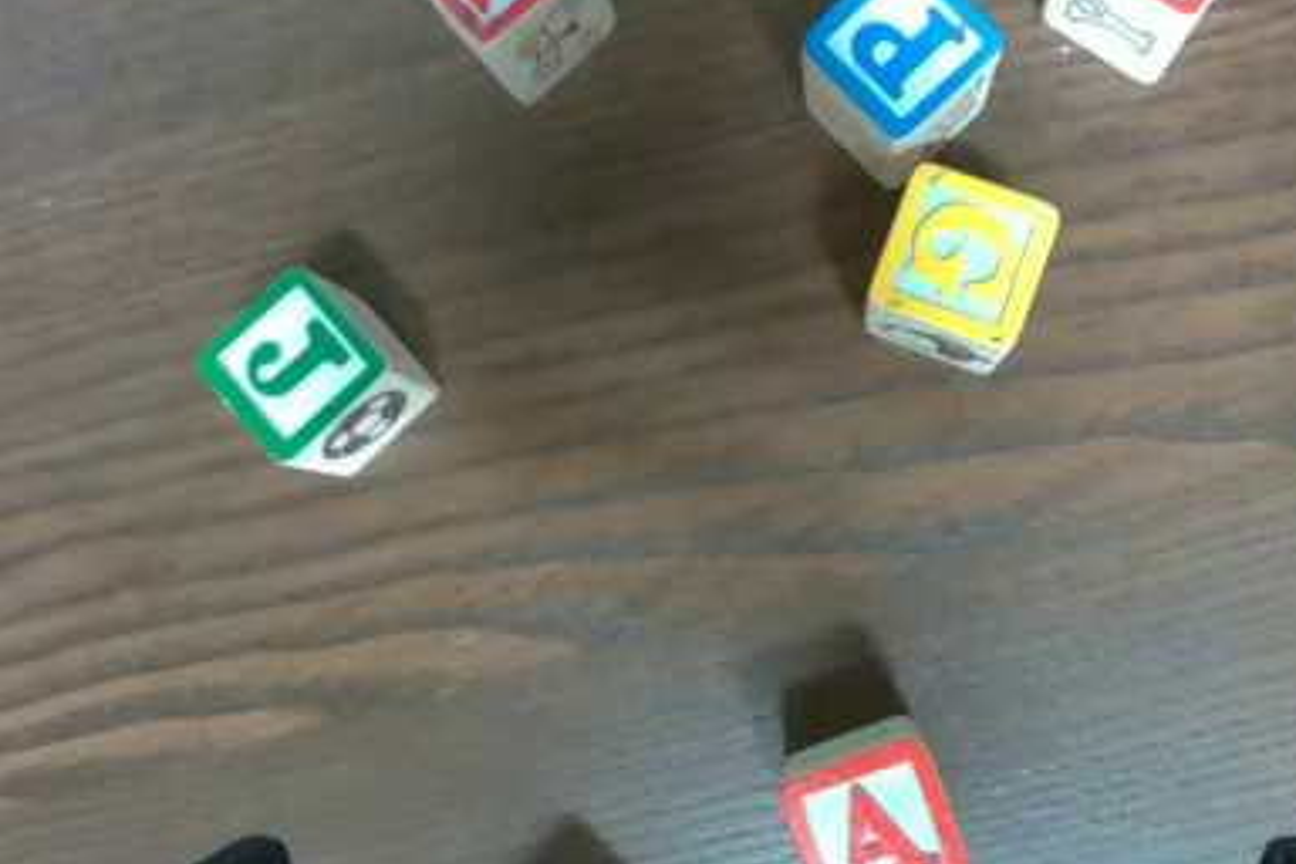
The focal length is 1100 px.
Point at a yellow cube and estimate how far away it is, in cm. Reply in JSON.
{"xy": [966, 254], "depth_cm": 21.2}
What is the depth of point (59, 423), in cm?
25.3
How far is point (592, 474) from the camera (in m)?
0.245
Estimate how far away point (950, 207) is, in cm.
21.3
